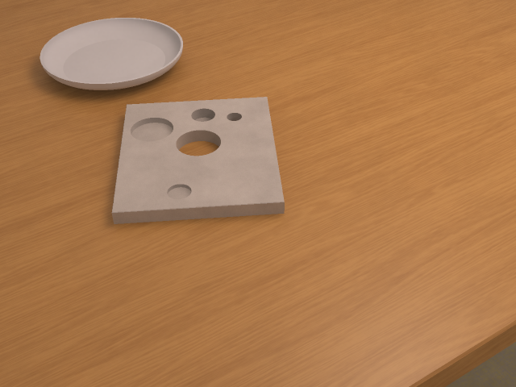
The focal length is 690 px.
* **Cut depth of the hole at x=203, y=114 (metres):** 0.011
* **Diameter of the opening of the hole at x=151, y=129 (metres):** 0.044
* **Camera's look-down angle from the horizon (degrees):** 39
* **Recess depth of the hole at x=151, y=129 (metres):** 0.006
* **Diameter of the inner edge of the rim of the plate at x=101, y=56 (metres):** 0.165
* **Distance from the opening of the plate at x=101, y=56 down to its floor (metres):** 0.019
